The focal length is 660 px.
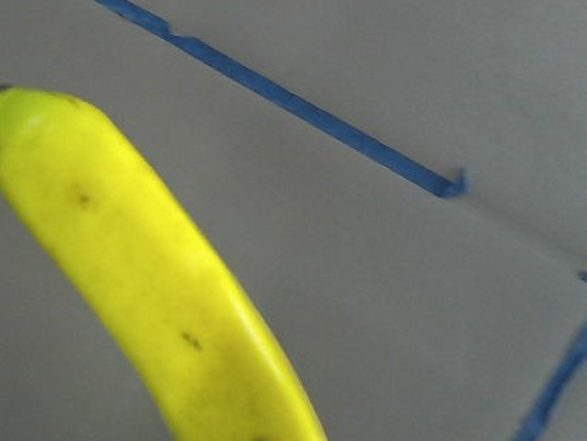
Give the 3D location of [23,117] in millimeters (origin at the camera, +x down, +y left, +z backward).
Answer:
(-23, 61, -146)

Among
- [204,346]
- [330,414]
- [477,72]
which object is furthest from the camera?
[477,72]

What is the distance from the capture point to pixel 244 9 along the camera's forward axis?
37.6cm

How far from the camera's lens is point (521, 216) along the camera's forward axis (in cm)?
34.7

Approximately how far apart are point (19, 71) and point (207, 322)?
0.303 m

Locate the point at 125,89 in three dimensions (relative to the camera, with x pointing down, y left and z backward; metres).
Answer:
(-0.074, 0.095, -0.374)

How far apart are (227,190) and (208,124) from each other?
0.039 metres

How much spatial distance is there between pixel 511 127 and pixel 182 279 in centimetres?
26.2

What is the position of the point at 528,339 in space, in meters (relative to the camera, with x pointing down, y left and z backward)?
(0.059, -0.115, -0.337)

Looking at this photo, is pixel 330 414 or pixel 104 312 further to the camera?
pixel 330 414

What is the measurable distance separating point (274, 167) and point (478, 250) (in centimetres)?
11.3

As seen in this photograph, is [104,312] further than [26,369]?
No

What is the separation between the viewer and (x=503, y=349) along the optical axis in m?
0.337

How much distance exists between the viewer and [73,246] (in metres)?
0.142

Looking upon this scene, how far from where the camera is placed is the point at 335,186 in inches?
14.03

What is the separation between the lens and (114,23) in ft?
1.248

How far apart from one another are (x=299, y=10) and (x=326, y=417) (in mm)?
219

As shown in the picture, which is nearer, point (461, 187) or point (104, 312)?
point (104, 312)

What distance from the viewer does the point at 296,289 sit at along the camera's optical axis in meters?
0.349

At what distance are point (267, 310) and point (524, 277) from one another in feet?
0.425

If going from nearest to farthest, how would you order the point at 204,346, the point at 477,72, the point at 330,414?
the point at 204,346 < the point at 330,414 < the point at 477,72

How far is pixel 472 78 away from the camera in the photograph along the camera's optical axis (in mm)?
360

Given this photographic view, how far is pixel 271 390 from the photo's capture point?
0.133 m
